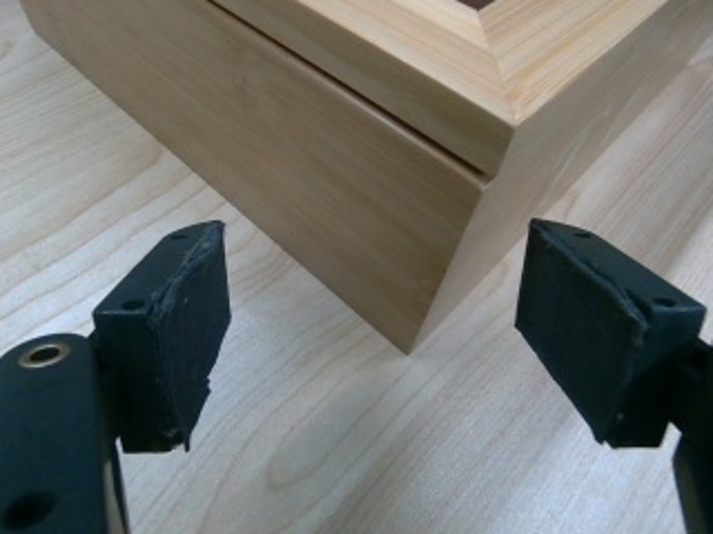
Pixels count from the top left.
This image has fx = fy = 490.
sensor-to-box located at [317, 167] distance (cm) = 12
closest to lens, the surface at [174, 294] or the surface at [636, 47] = surface at [174, 294]
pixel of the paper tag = Not visible.
